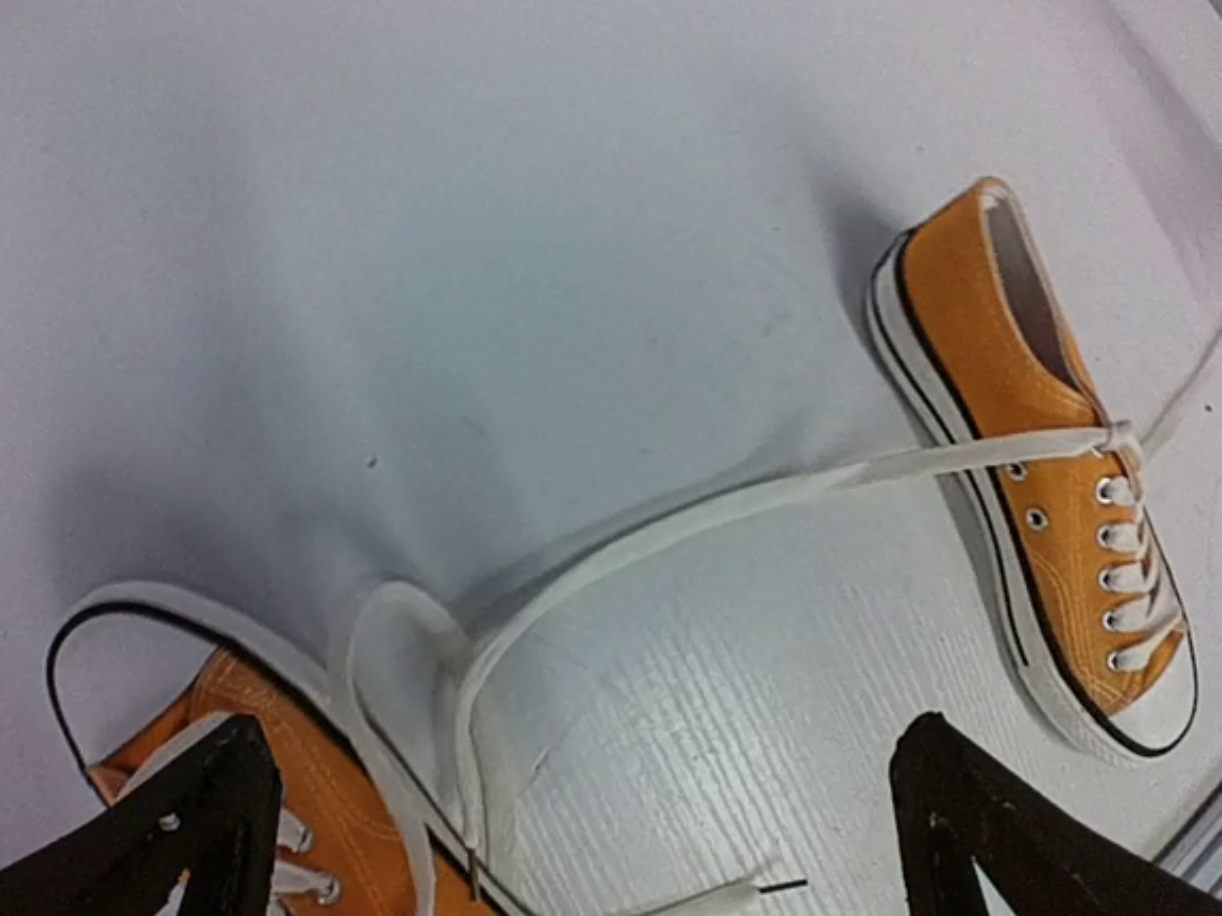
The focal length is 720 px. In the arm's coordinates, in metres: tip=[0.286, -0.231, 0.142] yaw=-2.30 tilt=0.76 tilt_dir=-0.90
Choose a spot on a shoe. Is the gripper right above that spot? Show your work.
Shoe: at (972, 336)
Going straight down, the gripper lands at: (529, 673)
Gap right in the image: about 0.146 m
Gap up in the image: about 0.107 m
Image right, in the arm's axes = (cos(yaw), sin(yaw)) = (cos(-2.30), sin(-2.30)) = (-0.666, -0.746)
Image up, in the arm's axes = (-sin(yaw), cos(yaw)) = (0.746, -0.666)
Move = gap right * image right + gap up * image up = 0.146 * (-0.666, -0.746) + 0.107 * (0.746, -0.666) = (-0.017, -0.180) m
Goal = tip + move = (0.286, -0.231) + (-0.017, -0.180) = (0.269, -0.411) m
Distance to move = sqrt((-0.017)^2 + (-0.180)^2) = 0.181 m
Lined up (within 0.02 m)? 0.181 >= 0.02, so no
